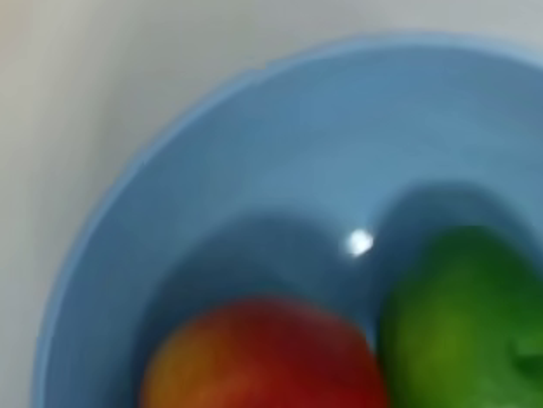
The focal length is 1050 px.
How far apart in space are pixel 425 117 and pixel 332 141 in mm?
30

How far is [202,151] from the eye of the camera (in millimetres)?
293

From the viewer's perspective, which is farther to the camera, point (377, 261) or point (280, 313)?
point (377, 261)

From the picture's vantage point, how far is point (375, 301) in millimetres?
339

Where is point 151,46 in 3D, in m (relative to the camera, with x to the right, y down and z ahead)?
(-0.039, -0.052, 0.361)

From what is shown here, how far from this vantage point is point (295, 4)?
354mm

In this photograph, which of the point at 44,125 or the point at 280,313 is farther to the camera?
the point at 44,125

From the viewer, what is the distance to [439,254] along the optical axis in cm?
30.9

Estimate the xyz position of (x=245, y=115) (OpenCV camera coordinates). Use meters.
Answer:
(-0.007, -0.024, 0.285)

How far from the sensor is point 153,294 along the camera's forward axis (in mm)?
321

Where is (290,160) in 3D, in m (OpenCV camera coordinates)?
(0.006, -0.013, 0.323)

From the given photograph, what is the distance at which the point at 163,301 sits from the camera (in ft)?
1.067

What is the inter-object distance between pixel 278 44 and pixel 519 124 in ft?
0.315

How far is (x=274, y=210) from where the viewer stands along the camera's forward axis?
33.3 centimetres

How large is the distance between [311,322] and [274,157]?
0.178 ft

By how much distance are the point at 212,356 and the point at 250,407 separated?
0.060ft

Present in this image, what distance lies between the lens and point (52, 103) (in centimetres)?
36.6

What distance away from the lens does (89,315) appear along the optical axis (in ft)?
0.974

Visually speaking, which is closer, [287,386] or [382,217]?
[287,386]

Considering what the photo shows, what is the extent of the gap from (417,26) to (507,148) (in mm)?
62

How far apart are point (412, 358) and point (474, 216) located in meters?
0.057
